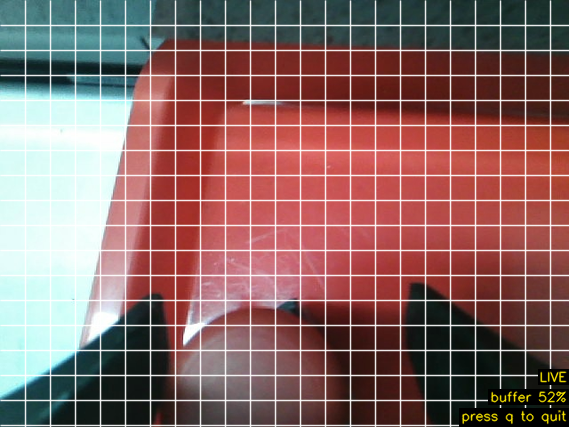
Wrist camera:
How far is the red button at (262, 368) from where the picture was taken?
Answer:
Roughly 8.8 cm.
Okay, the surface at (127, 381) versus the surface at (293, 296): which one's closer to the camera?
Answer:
It looks like the surface at (127, 381) is nearer.
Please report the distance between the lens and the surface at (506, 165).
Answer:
Roughly 16.9 cm from the viewpoint.
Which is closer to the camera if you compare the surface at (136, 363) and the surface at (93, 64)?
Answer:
The nearer one is the surface at (136, 363).
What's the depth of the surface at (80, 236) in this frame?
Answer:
Close to 18.6 cm.
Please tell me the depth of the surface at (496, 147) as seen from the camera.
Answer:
17.1 cm, roughly.
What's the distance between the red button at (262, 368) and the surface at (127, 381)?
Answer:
Approximately 2.7 cm.
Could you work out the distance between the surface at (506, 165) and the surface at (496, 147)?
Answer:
About 0.8 cm apart.
